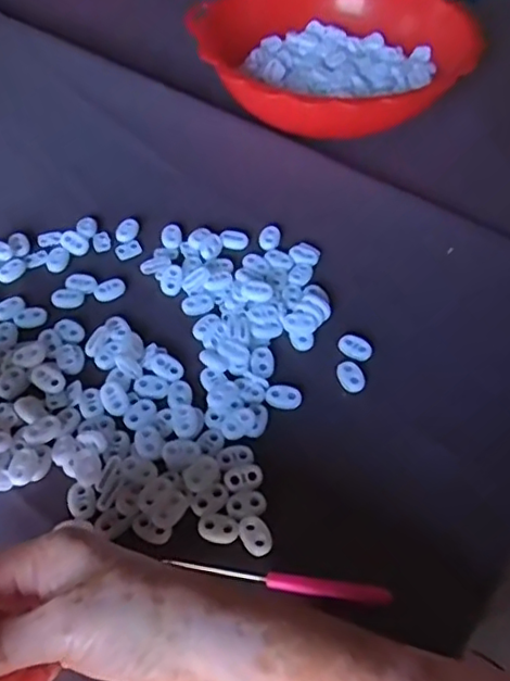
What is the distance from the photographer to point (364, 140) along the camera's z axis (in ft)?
1.786

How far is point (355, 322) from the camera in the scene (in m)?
0.440

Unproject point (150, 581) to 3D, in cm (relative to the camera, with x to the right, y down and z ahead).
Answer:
(-4.2, 9.6, 25.1)

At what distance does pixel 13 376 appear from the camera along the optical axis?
1.321ft

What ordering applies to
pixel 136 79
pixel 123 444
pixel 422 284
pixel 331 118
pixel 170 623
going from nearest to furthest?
pixel 170 623 → pixel 123 444 → pixel 422 284 → pixel 331 118 → pixel 136 79

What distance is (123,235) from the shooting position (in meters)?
0.494

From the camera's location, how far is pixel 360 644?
0.256m

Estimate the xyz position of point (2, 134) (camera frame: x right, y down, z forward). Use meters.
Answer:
(-0.224, -0.182, 0.572)

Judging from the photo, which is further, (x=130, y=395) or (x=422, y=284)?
(x=422, y=284)

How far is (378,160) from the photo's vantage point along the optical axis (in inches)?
21.51

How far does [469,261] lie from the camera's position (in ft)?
1.606

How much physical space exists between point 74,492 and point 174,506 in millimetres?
58

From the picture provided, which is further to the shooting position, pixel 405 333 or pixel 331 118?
pixel 331 118

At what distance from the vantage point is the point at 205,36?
60.2 cm

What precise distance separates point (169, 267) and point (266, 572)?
23.2 centimetres

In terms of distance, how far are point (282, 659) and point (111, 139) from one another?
470 mm

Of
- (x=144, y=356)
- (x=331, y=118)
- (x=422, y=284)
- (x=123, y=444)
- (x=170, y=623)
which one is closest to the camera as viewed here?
(x=170, y=623)

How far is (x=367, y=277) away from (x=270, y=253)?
0.242 feet

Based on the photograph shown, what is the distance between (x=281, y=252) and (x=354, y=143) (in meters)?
0.132

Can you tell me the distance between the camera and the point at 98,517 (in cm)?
34.9

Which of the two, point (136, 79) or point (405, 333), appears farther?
point (136, 79)

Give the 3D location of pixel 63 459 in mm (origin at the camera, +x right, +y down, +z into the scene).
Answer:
(-110, 69, 365)

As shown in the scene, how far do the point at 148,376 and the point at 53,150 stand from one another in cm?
26.8
